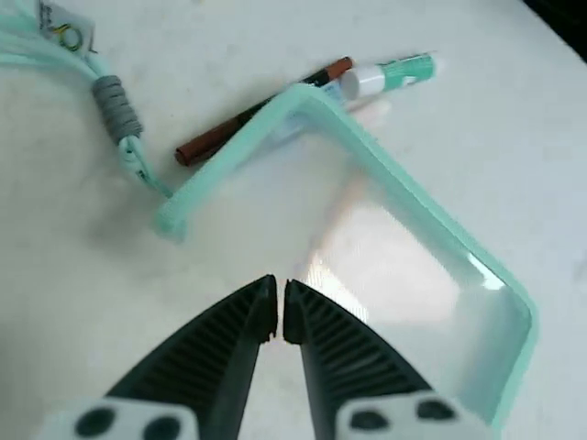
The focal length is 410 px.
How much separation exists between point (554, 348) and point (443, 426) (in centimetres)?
26.4

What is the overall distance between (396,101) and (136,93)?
6.84 inches

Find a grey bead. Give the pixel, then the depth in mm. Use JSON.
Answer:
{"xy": [117, 100], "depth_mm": 216}

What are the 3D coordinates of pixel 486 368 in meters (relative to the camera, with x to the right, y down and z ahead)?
(0.116, 0.094, 0.262)

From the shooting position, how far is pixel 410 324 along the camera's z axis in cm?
25.2

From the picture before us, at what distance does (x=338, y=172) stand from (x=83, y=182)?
0.145m

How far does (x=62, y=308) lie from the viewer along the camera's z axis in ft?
0.628

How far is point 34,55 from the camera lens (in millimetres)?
218

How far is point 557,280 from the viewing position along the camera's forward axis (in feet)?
0.991

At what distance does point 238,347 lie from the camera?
0.332ft

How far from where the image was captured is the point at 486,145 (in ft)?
1.033

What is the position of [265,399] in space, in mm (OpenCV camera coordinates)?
(-19, 92, 212)

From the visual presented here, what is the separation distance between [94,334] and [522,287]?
0.267 meters

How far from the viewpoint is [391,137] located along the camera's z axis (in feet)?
0.937

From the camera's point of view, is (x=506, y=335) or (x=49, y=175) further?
(x=506, y=335)

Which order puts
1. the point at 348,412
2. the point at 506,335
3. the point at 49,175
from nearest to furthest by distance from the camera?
the point at 348,412 < the point at 49,175 < the point at 506,335

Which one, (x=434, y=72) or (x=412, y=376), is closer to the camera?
(x=412, y=376)

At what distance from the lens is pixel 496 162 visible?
31.3 centimetres
